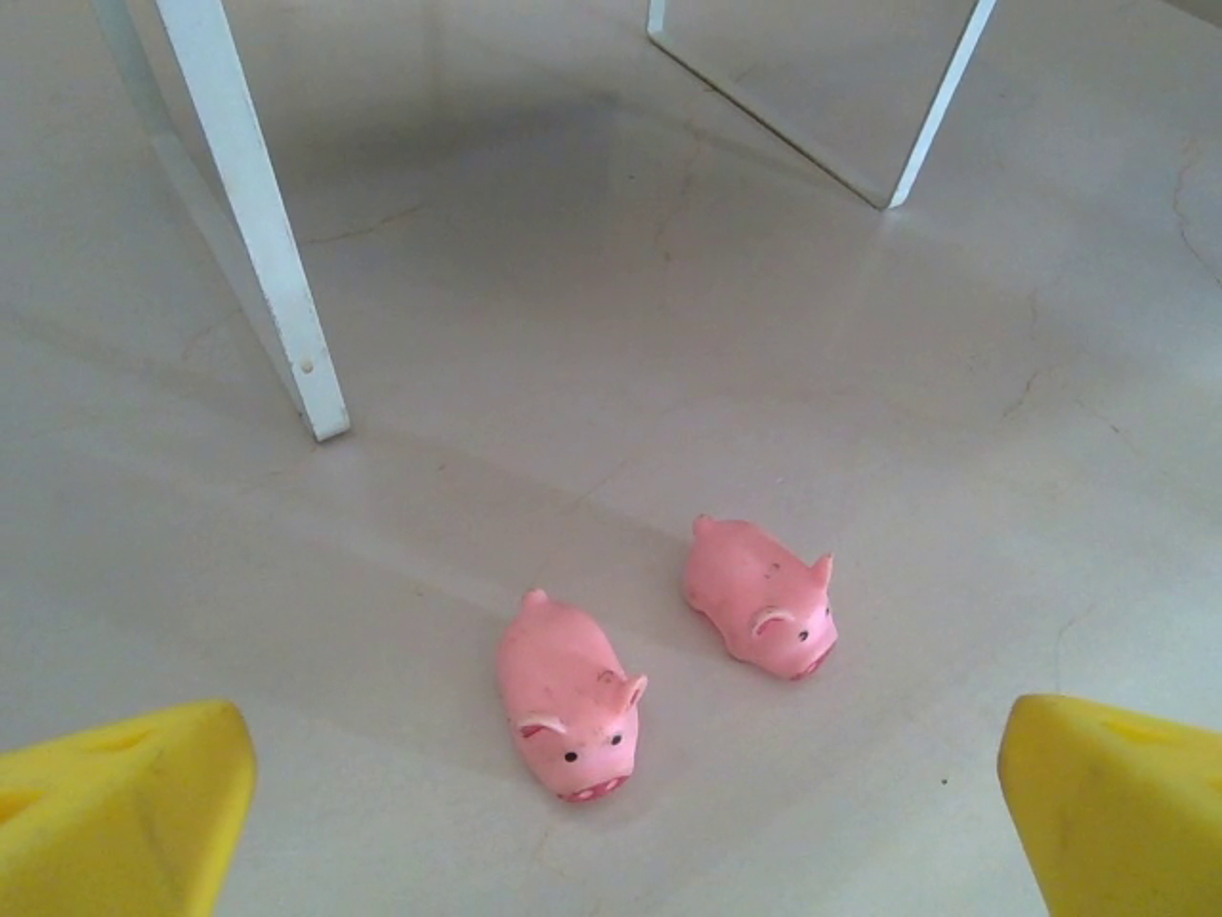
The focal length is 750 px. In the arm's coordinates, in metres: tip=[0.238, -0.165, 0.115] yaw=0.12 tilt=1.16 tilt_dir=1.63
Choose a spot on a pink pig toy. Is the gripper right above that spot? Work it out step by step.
Pink pig toy: pixel (569, 698)
Going straight down, the gripper lands at: (572, 899)
Error right in the picture ≈ -0.004 m
Error up in the picture ≈ 0.037 m
Picture right, in the arm's axes = (cos(yaw), sin(yaw)) = (cos(0.12), sin(0.12)) = (0.993, 0.120)
Picture up, in the arm's axes = (-sin(yaw), cos(yaw)) = (-0.120, 0.993)
Move = error right × picture right + error up × picture up = -0.004 × (0.993, 0.120) + 0.037 × (-0.120, 0.993) = (-0.008, 0.036) m
New position = tip + move = (0.238, -0.165) + (-0.008, 0.036) = (0.230, -0.129) m
Distance to move = √((-0.008)² + 0.036²) = 0.037 m
Lined up (within 0.02 m)? 0.037 ≥ 0.02, so no
